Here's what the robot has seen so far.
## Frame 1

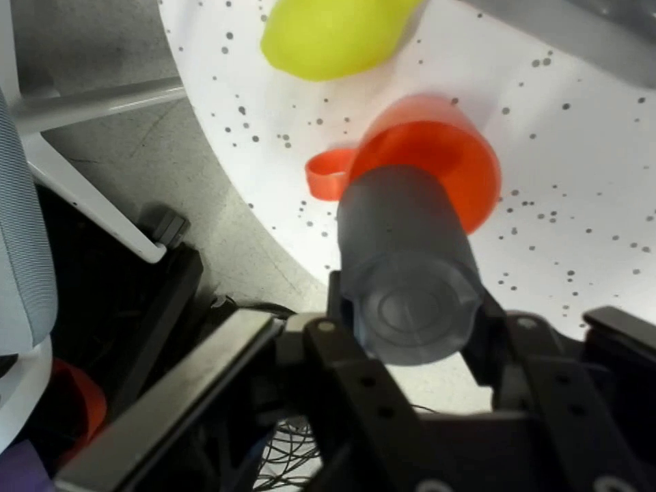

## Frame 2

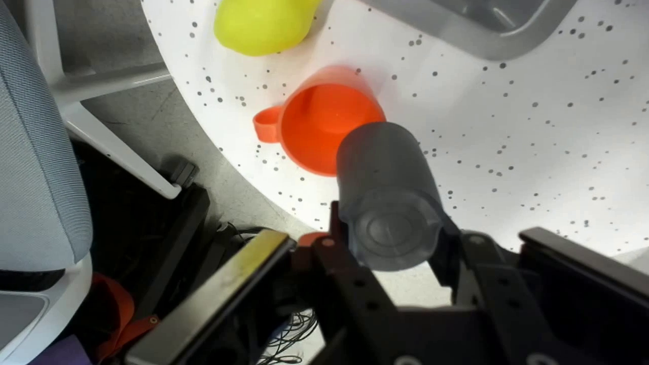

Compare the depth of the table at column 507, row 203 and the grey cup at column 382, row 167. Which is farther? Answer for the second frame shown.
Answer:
That's the table.
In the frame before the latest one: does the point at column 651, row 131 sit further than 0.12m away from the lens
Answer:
Yes.
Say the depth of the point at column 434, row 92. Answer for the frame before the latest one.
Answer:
Estimated at 0.208m.
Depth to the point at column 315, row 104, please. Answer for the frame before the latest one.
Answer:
Maybe 0.218m.
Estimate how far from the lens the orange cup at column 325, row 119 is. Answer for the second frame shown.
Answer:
It's 0.233m away.
